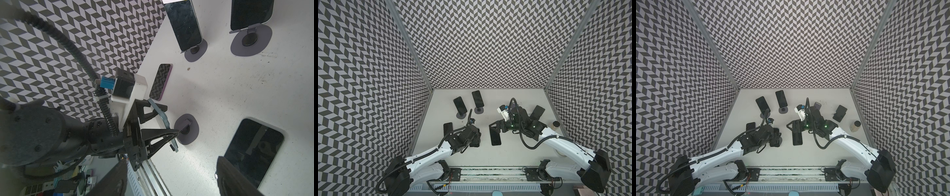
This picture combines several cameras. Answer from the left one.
Q1. Is the low stand at (186, 129) nearer the camera than the surface at (199, 12) is? Write 1 for yes and 0 for no.
A1. 1

Q2. Is the surface at (162, 132) nearer the camera than the surface at (239, 17) is? Write 1 for yes and 0 for no.
A2. 1

Q3. Is the surface at (92, 34) nearer the camera than the surface at (237, 67) is? Write 1 for yes and 0 for no.
A3. 0

Q4. Is the surface at (282, 21) nearer the camera than the surface at (127, 67) is? Write 1 for yes and 0 for no.
A4. 1

Q5. What distance is there between the surface at (239, 17) and the low stand at (186, 129)? Report lengths in m.
A5. 0.279m

Q6. How much is the distance from the surface at (282, 21) to the surface at (127, 67)? Report lengths in m.
A6. 0.645m

